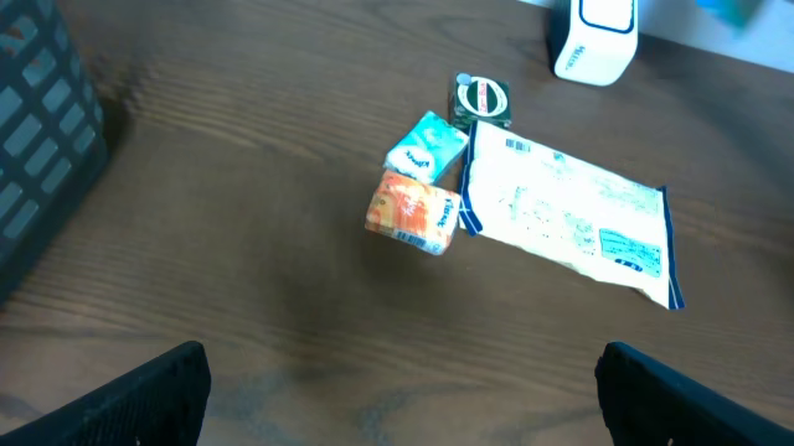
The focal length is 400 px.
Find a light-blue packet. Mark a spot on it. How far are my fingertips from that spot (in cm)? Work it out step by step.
Where the fingertips would meet: pixel (396, 365), depth ≈ 9.5 cm
Light-blue packet: pixel (423, 155), depth ≈ 37.0 cm
Forward = object depth − fingertip depth = 37.0 − 9.5 = 27.5 cm
Right of the fingertips ≈ 2.2 cm
Down from the fingertips ≈ -9.6 cm
Straight-line distance = √(forward² + right² + down²) = √(27.5² + 2.2² + (-9.6)²) = 29.2 cm
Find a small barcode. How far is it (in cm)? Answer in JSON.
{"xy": [514, 144], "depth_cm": 38.3}
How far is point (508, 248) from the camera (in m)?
0.38
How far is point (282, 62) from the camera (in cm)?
43.2
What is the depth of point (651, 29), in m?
0.59
